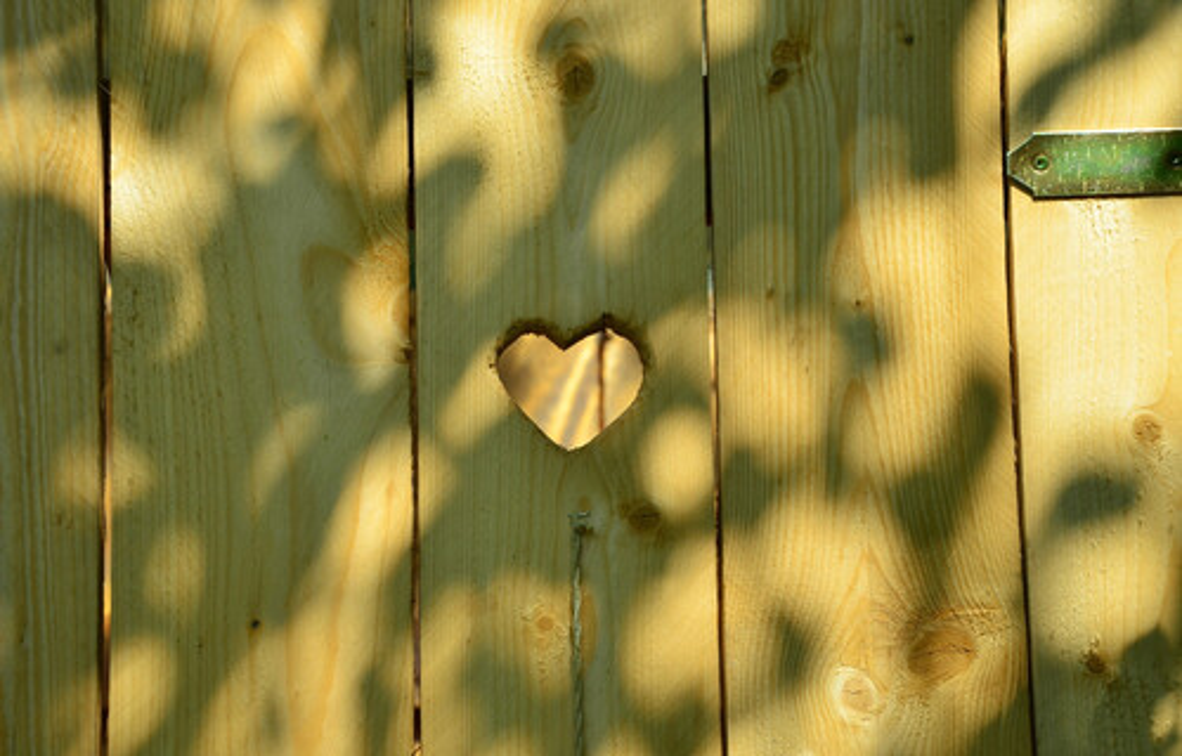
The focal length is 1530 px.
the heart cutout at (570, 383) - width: 0.068 meters
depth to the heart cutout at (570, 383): 0.761 meters
